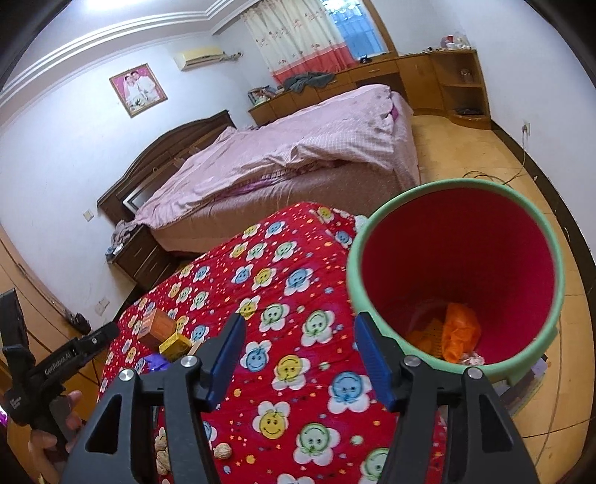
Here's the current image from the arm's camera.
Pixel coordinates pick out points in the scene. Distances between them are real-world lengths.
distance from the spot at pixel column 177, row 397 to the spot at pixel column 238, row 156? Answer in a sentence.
The distance is about 1.60 metres.
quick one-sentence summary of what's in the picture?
A bedroom with a made-up bed, wooden furniture, a flower-patterned cloth with small items on it and a bin, seen past black gripper parts.
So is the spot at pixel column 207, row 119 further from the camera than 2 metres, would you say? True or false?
True
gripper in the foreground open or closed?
Open, jaws apart
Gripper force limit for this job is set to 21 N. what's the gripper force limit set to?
21 N
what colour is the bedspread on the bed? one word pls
Pink
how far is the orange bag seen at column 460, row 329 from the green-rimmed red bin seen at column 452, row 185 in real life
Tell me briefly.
About 0.22 metres, straight-line.
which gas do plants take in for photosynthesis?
Carbon dioxide
